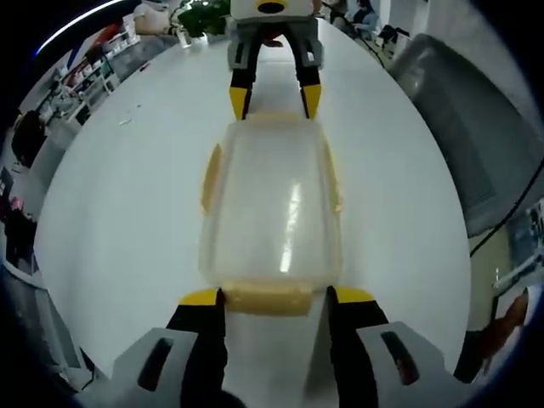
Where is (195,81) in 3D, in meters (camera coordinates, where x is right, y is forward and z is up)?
(-0.177, 0.293, 0.268)

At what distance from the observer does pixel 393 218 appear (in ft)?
0.472

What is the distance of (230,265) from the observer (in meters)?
0.135

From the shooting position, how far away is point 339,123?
0.199 metres

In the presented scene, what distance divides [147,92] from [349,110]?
50.3 centimetres

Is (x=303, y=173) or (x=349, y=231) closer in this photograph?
(x=349, y=231)

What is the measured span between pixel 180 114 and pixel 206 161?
0.444ft

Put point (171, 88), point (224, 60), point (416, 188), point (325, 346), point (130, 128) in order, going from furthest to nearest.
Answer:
point (224, 60) → point (171, 88) → point (130, 128) → point (416, 188) → point (325, 346)

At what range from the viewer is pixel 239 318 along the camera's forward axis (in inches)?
4.59

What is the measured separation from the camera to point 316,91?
168 mm

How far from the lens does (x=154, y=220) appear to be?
0.156m

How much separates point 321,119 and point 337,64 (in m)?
0.245

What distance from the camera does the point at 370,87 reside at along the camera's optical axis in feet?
0.810

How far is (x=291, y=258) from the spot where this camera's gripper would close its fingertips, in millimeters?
20

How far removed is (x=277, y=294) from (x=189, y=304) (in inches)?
2.30

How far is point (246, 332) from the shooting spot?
4.39 inches

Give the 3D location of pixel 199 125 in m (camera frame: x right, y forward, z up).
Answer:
(-0.106, 0.214, 0.109)

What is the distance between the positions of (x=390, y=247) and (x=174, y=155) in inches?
10.00

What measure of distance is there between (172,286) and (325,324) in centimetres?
13.1

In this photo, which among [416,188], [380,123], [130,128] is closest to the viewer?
[416,188]

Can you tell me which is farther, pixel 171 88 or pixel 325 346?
pixel 171 88

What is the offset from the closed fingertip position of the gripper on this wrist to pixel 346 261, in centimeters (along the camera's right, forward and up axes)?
(5.8, 0.7, 0.6)

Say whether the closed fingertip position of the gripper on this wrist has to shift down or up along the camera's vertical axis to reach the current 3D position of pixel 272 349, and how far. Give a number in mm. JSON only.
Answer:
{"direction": "down", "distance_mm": 59}

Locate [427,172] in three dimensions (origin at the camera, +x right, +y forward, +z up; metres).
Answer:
(0.187, 0.164, 0.041)

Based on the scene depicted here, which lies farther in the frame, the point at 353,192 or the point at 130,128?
the point at 130,128

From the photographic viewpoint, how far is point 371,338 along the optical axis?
48mm

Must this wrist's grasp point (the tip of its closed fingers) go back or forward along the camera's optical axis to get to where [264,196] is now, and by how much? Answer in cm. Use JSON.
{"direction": "forward", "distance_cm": 3.5}
